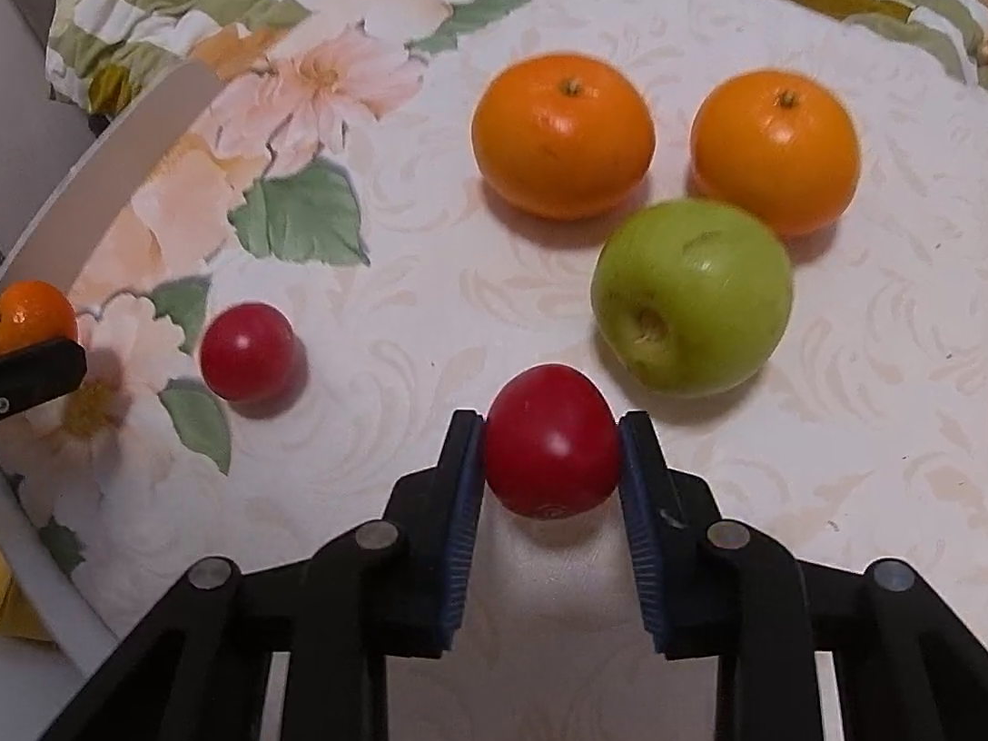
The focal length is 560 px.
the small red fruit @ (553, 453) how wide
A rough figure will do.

3 cm

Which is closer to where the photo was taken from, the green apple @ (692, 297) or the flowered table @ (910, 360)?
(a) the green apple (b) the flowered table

(a)

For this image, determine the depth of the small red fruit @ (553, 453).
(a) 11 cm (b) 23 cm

(a)

